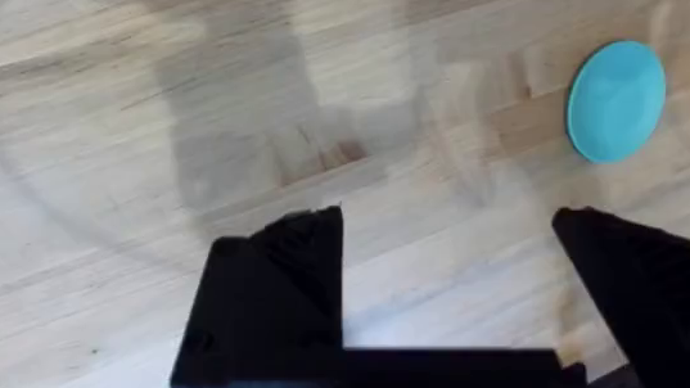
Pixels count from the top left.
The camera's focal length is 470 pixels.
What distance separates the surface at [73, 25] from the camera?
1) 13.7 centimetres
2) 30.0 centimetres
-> 2
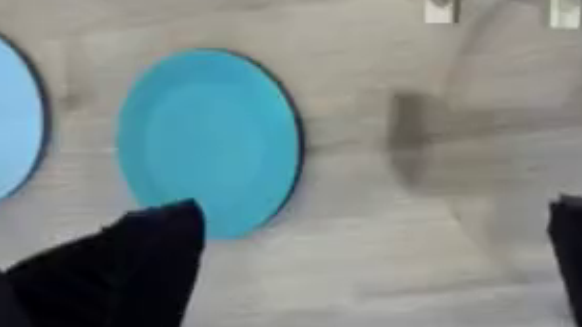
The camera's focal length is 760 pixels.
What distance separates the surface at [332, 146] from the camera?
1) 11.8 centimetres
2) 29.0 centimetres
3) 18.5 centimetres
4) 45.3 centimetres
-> 4
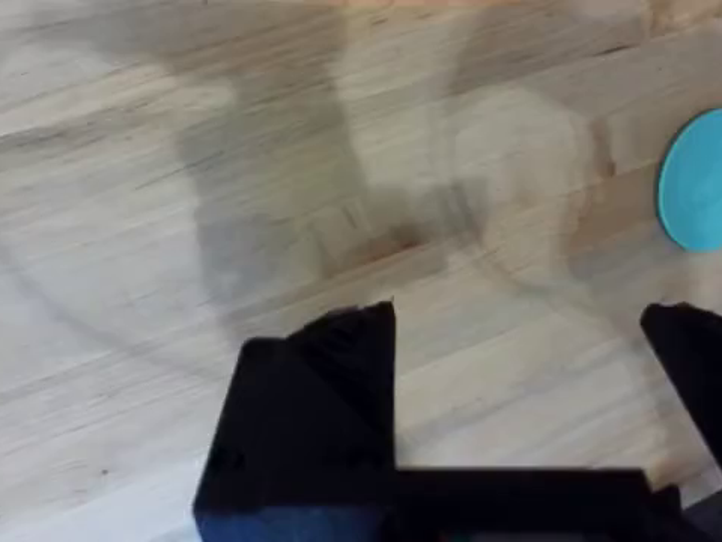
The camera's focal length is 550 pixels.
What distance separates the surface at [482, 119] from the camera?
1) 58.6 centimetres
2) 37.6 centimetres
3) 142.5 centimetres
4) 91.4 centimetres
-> 2
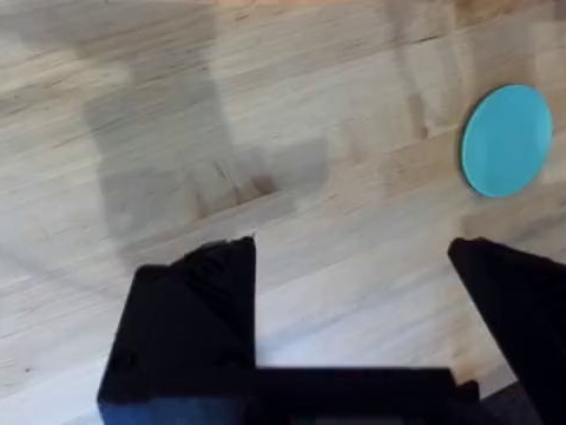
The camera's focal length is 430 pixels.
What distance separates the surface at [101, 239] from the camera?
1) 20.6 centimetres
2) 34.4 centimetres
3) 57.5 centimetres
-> 2
